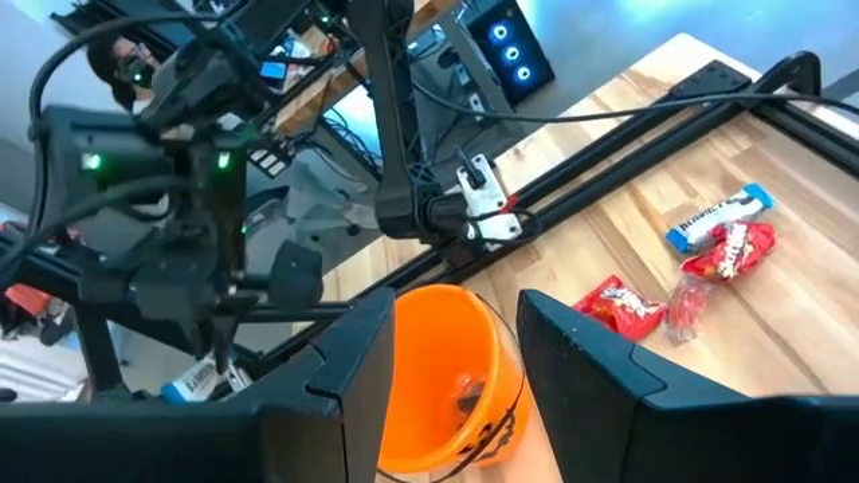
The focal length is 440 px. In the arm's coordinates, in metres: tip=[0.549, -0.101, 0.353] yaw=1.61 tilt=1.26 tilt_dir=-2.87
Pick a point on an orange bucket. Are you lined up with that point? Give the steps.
Orange bucket: pixel (458, 388)
Going straight down, the gripper lands: below the picture
Gap right in the picture ≈ -0.192 m
Gap up in the picture ≈ 0.173 m
Picture right, in the arm's axes = (cos(yaw), sin(yaw)) = (cos(1.61), sin(1.61)) = (-0.039, 0.999)
Picture up, in the arm's axes = (-sin(yaw), cos(yaw)) = (-0.999, -0.039)
Move = gap right · picture right + gap up · picture up = -0.192 · (-0.039, 0.999) + 0.173 · (-0.999, -0.039) = (-0.165, -0.199) m
New position = tip + move = (0.549, -0.101) + (-0.165, -0.199) = (0.384, -0.300) m
Distance to move = √((-0.165)² + (-0.199)²) = 0.259 m
Lined up (within 0.02 m)? 0.259 ≥ 0.02, so no
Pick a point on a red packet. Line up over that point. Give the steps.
Red packet: pixel (612, 303)
Going straight down, the gripper lands: below the picture
Gap right in the picture ≈ -0.007 m
Gap up in the picture ≈ 0.199 m
Picture right, in the arm's axes = (cos(yaw), sin(yaw)) = (cos(1.61), sin(1.61)) = (-0.039, 0.999)
Picture up, in the arm's axes = (-sin(yaw), cos(yaw)) = (-0.999, -0.039)
Move = gap right · picture right + gap up · picture up = -0.007 · (-0.039, 0.999) + 0.199 · (-0.999, -0.039) = (-0.199, -0.015) m
New position = tip + move = (0.549, -0.101) + (-0.199, -0.015) = (0.350, -0.116) m
Distance to move = √((-0.199)² + (-0.015)²) = 0.200 m
Lined up before the move (within 0.02 m)? 0.200 ≥ 0.02, so no
